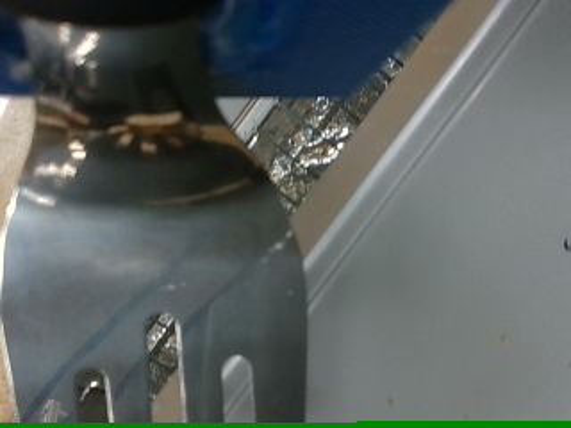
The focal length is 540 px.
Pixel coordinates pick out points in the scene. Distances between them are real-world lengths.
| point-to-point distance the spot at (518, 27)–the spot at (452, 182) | 2 in |
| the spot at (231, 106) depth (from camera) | 13 in |
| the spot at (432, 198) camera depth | 7 in |
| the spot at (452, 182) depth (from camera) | 7 in |
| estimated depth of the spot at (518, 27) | 7 in |
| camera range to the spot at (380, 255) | 7 in |
